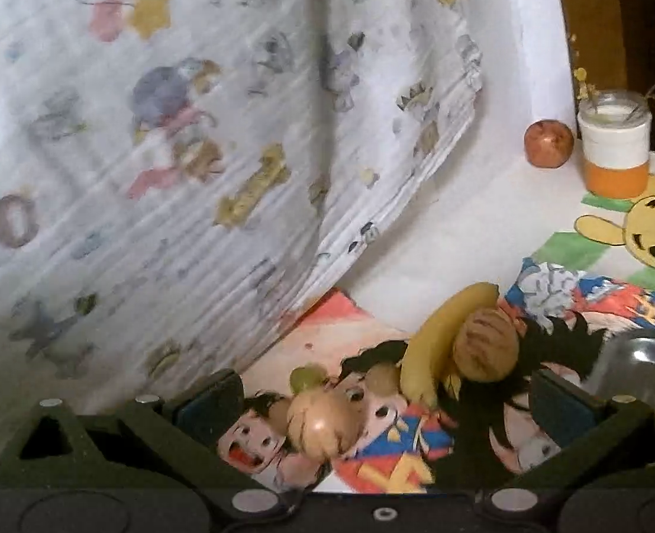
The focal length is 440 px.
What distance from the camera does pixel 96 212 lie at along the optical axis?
0.832 feet

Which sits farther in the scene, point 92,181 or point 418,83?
point 418,83

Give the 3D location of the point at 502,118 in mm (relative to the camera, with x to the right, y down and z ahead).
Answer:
(217, -189, 508)

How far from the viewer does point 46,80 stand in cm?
20.6

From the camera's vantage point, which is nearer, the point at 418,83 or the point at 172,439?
the point at 172,439

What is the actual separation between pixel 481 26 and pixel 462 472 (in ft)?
1.525

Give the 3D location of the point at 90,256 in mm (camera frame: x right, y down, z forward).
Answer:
(-156, -6, 260)

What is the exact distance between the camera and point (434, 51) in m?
0.367

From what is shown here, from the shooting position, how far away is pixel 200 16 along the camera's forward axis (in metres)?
0.246

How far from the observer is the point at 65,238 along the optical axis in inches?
9.71

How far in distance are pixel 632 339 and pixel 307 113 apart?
299 mm

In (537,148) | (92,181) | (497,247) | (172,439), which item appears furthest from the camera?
(537,148)

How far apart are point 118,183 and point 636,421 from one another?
283mm

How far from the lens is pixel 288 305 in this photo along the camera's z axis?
0.374 meters

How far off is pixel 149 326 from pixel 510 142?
47.8cm

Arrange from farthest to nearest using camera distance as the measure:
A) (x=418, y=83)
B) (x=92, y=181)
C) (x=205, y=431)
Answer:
1. (x=418, y=83)
2. (x=92, y=181)
3. (x=205, y=431)

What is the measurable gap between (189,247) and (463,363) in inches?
8.18

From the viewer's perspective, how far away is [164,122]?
0.260 m

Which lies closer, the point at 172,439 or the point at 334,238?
the point at 172,439

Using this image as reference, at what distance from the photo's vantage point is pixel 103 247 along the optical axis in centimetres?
26.4

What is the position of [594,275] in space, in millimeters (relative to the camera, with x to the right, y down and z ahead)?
(226, 7, 327)

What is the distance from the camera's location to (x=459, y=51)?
1.270ft

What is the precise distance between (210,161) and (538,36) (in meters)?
0.451
